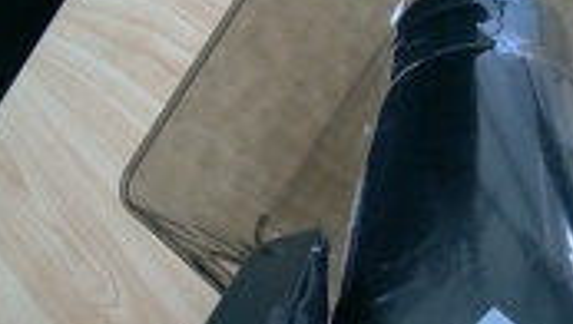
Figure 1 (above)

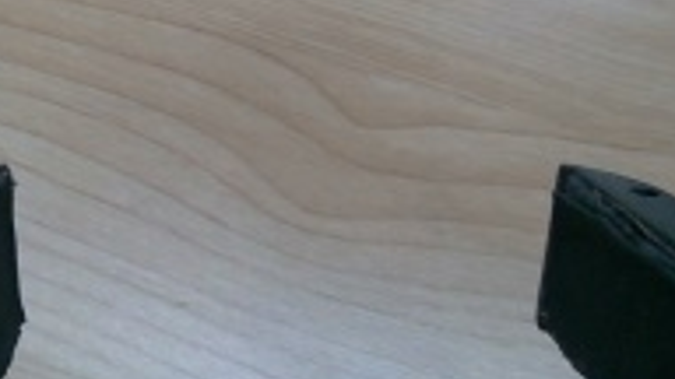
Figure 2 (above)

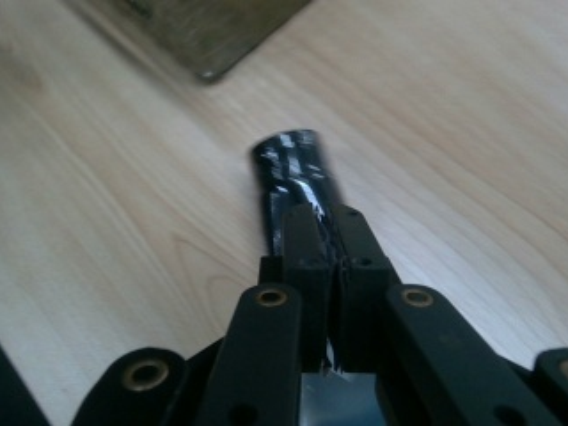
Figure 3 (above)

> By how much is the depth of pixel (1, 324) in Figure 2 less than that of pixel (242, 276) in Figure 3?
0.110 m
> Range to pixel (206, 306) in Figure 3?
0.193 m
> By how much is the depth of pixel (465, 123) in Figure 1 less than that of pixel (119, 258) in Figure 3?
0.096 m
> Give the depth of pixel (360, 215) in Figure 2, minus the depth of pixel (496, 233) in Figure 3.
-0.026 m
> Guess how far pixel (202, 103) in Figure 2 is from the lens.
0.174 m
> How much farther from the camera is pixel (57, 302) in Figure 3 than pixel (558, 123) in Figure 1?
0.090 m
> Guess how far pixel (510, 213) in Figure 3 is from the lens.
0.191 m
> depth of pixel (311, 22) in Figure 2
0.189 m
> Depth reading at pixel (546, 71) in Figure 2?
0.187 m
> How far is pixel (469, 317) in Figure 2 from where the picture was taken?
0.155 m
